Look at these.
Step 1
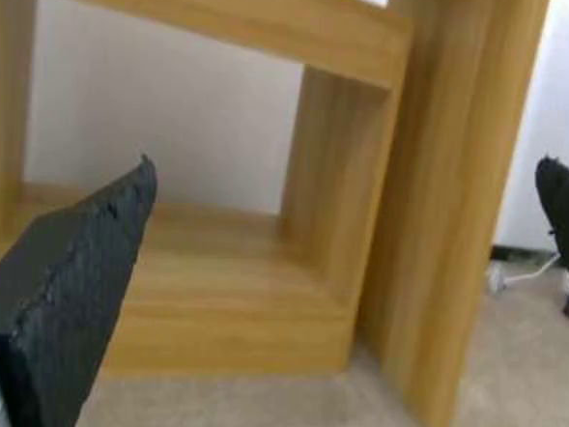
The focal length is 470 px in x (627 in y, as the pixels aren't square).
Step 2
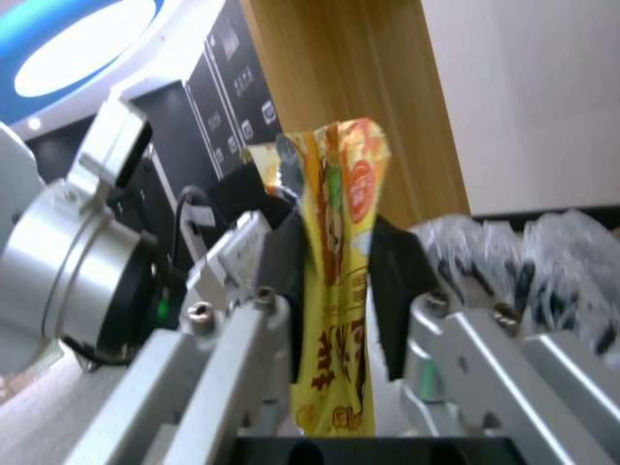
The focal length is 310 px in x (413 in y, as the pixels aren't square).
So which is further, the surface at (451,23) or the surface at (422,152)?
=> The surface at (451,23)
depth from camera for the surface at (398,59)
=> 56.4 cm
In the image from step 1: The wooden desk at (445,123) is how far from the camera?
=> 74.8 cm
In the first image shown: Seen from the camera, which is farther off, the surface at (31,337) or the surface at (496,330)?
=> The surface at (496,330)
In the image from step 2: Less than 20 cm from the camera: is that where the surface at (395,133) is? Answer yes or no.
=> No
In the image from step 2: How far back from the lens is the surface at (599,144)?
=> 69.4 cm
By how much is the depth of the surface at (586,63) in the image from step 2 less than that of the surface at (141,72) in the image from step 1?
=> 40.1 cm
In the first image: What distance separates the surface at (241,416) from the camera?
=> 70.0 cm
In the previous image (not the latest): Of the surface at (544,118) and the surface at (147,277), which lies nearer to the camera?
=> The surface at (147,277)
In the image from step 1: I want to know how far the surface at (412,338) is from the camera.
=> 80.0 cm
